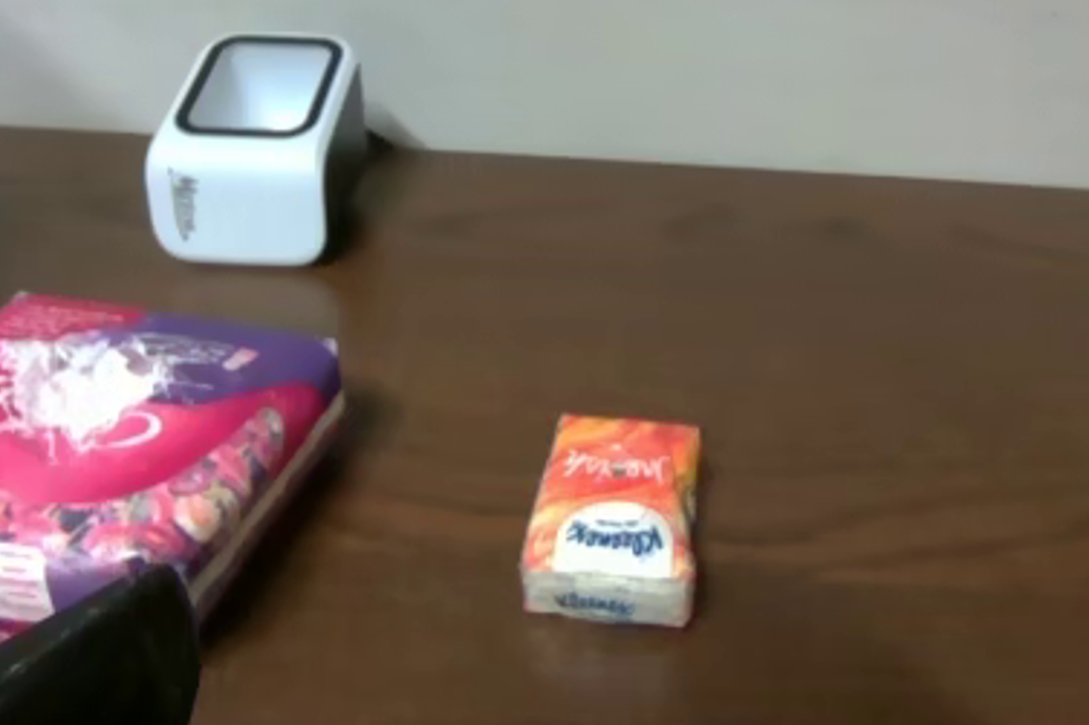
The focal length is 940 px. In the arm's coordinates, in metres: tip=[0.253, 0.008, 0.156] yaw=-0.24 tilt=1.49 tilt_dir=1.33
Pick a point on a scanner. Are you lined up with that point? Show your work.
Scanner: pixel (258, 145)
Spot straight below the gripper: below the picture
Error right in the picture ≈ -0.190 m
Error up in the picture ≈ 0.361 m
Picture right, in the arm's axes = (cos(yaw), sin(yaw)) = (cos(-0.24), sin(-0.24)) = (0.971, -0.238)
Picture up, in the arm's axes = (-sin(yaw), cos(yaw)) = (0.238, 0.971)
Move = error right * picture right + error up * picture up = -0.190 * (0.971, -0.238) + 0.361 * (0.238, 0.971) = (-0.099, 0.396) m
New position = tip + move = (0.253, 0.008) + (-0.099, 0.396) = (0.154, 0.404) m
Distance to move = sqrt((-0.099)^2 + 0.396^2) = 0.408 m
Lined up (within 0.02 m)? 0.408 >= 0.02, so no
